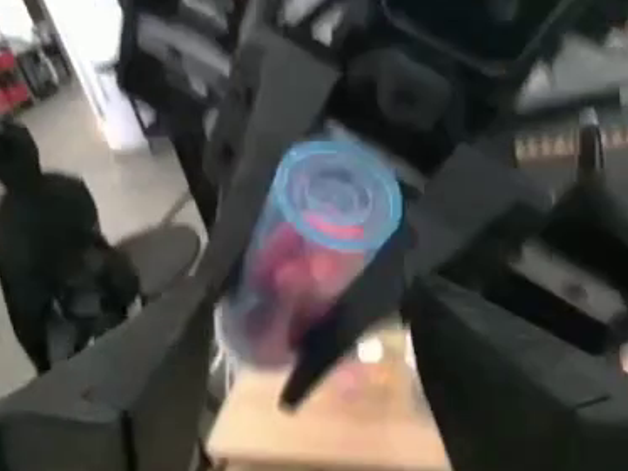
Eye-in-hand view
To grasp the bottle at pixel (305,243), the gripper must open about 2 centimeters.
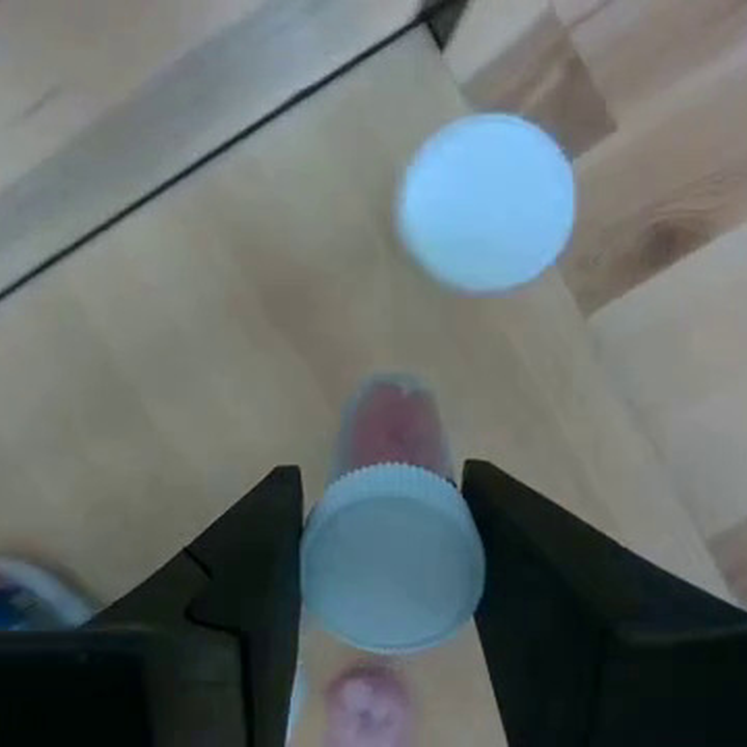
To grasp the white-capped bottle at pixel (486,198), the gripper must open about 3 centimeters.
